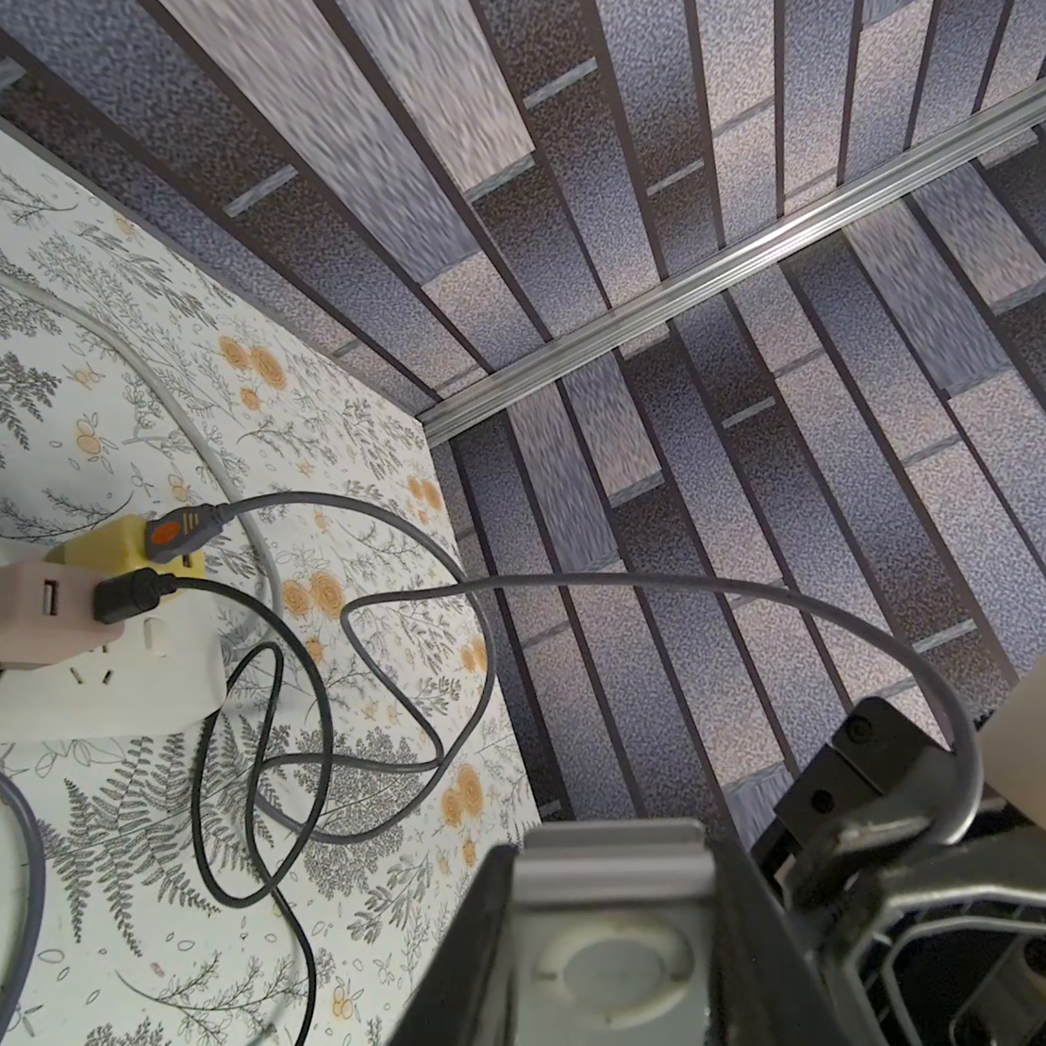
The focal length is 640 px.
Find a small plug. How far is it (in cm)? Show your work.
Position in the image: (191, 525)
Edge pixels: (145, 547), (223, 513)
Span in pixels = √((223 − 145)² + (547 − 513)²) = 85 px
Physical span ≈ 3.8 cm
Depth = focal length × physical span ÷ span in pixels = 640 × 3.8 ÷ 85 = 28.6 cm
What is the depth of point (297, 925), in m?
0.35
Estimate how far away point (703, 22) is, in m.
0.57
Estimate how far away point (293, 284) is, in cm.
63.6
